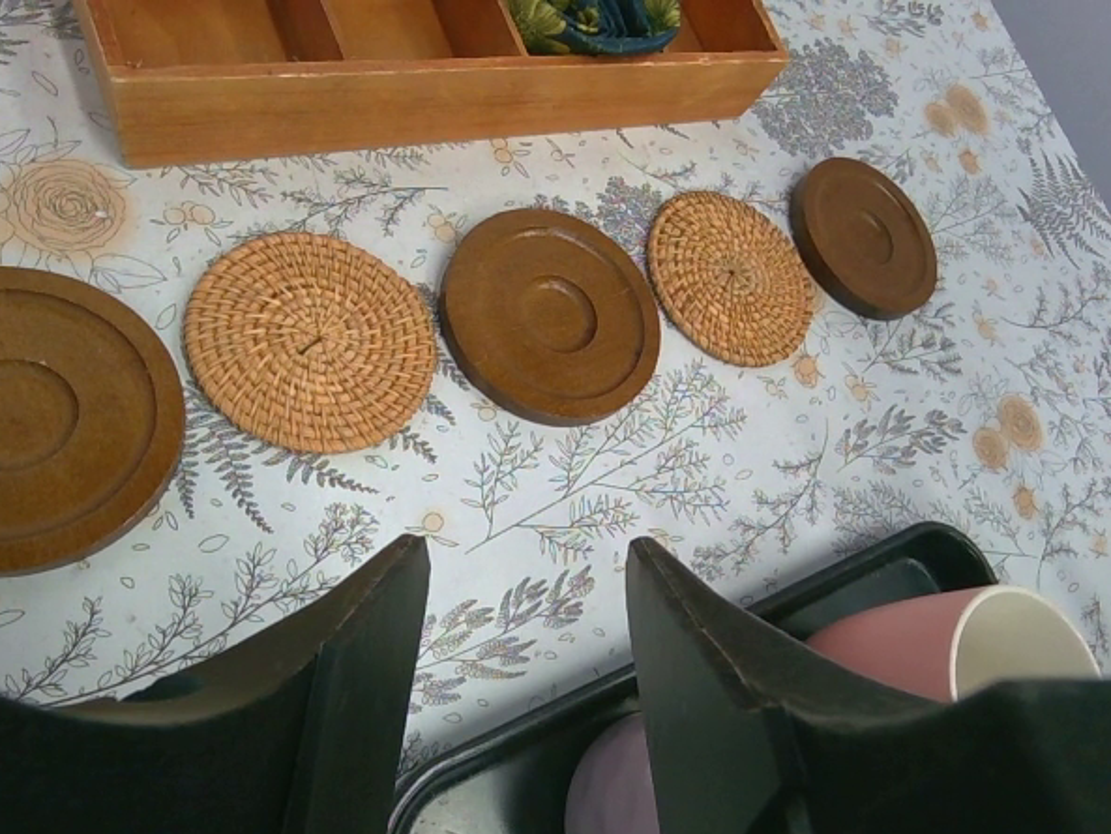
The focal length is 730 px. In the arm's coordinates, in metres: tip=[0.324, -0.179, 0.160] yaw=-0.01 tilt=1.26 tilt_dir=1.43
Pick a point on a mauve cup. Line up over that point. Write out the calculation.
Mauve cup: at (617, 827)
Going straight down, the gripper lands at: (379, 634)
Error right in the picture ≈ 0.074 m
Error up in the picture ≈ -0.064 m
Picture right, in the arm's axes = (cos(yaw), sin(yaw)) = (cos(-0.01), sin(-0.01)) = (1.000, -0.010)
Picture up, in the arm's axes = (-sin(yaw), cos(yaw)) = (0.010, 1.000)
Move = error right × picture right + error up × picture up = 0.074 × (1.000, -0.010) + (-0.064) × (0.010, 1.000) = (0.073, -0.065) m
Goal = tip + move = (0.324, -0.179) + (0.073, -0.065) = (0.397, -0.244) m
Distance to move = √(0.073² + (-0.065)²) = 0.098 m
Lined up to begin with (within 0.02 m)? 0.098 ≥ 0.02, so no
